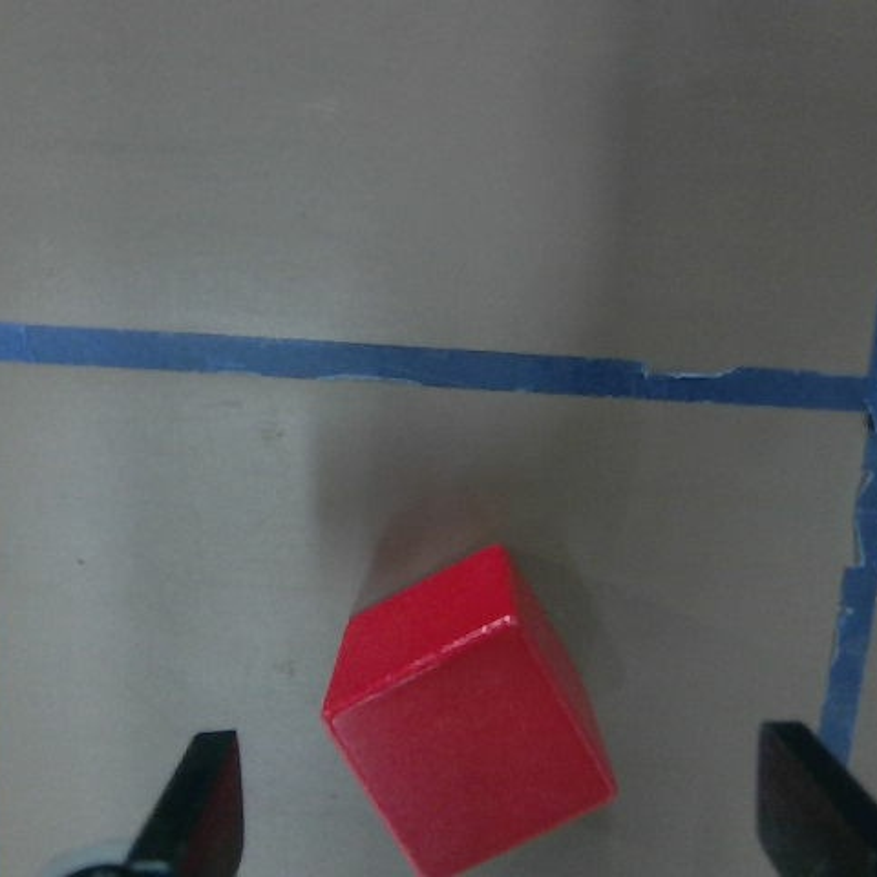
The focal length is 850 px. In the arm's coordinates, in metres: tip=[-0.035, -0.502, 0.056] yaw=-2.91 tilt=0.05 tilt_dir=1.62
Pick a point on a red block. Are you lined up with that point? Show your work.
Red block: pixel (455, 713)
Spot straight below the gripper: (487, 699)
Error right in the picture ≈ -0.007 m
Error up in the picture ≈ -0.003 m
Picture right, in the arm's axes = (cos(yaw), sin(yaw)) = (cos(-2.91), sin(-2.91)) = (-0.973, -0.230)
Picture up, in the arm's axes = (-sin(yaw), cos(yaw)) = (0.230, -0.973)
Move = error right × picture right + error up × picture up = -0.007 × (-0.973, -0.230) + (-0.003) × (0.230, -0.973) = (0.006, 0.005) m
Target = tip + move = (-0.035, -0.502) + (0.006, 0.005) = (-0.029, -0.497) m
Distance to move = √(0.006² + 0.005²) = 0.008 m
Lined up (within 0.02 m)? 0.008 < 0.02, so yes
